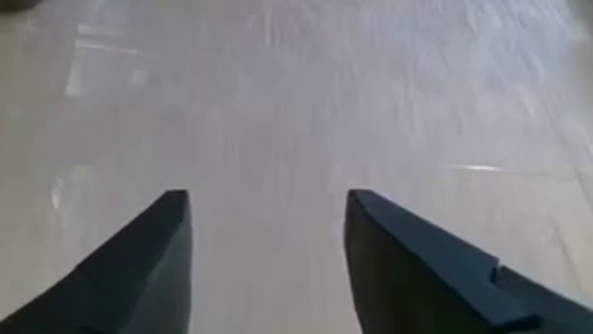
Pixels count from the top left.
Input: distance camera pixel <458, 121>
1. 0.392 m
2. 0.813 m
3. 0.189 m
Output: 1
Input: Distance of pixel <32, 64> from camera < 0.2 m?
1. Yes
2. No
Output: 2
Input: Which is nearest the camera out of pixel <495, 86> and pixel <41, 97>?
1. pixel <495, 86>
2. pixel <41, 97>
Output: 2
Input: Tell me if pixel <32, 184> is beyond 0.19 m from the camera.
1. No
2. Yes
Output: 2
